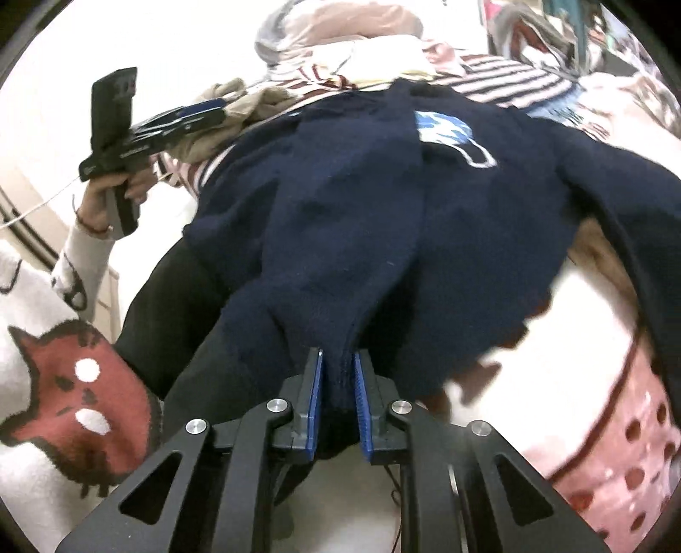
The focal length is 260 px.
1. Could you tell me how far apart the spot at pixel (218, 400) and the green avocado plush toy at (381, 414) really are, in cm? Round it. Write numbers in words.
not in view
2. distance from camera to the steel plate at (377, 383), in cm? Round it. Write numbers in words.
not visible
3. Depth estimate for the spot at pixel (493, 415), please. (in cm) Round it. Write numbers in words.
twelve centimetres
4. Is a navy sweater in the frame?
yes
